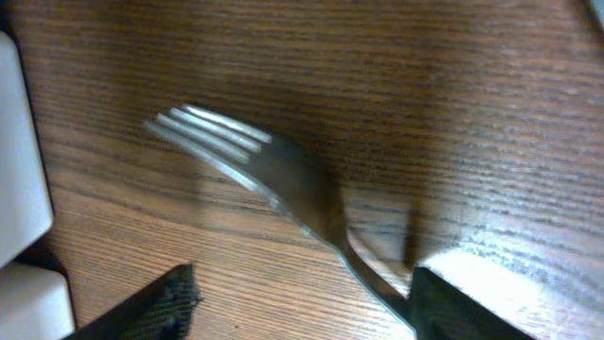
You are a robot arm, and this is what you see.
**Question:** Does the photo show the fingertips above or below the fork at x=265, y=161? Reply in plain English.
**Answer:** The fingertips appear below the fork at x=265, y=161 in the photo.

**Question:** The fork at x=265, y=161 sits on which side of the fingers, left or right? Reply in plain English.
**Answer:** Compared with the jaws, the fork at x=265, y=161 is off to the left.

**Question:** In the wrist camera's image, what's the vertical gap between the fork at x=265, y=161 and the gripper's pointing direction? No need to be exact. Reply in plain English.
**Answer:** In the wrist view, the vertical jog that puts the tool tip in line with the fork at x=265, y=161 is 32 millimeters up.

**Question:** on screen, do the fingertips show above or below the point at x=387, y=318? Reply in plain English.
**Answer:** The fingertips appear above the point at x=387, y=318 in the image.

